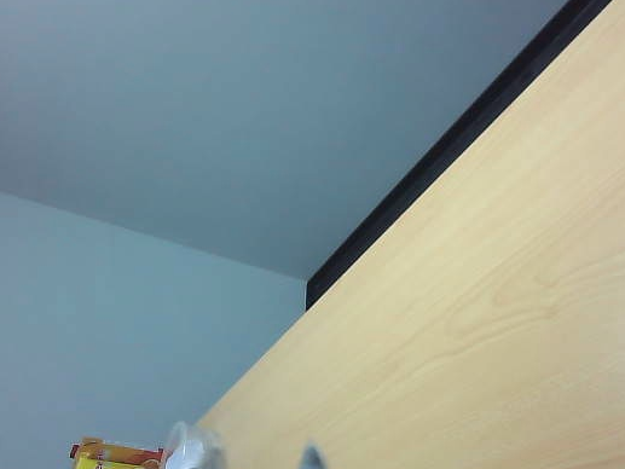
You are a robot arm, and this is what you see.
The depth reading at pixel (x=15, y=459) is 173 centimetres.
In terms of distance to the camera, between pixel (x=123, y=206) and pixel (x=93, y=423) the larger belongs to pixel (x=123, y=206).
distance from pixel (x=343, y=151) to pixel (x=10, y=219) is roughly 137 centimetres
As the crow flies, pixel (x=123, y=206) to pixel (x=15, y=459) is 103 centimetres.
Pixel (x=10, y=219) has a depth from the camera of 223 centimetres.
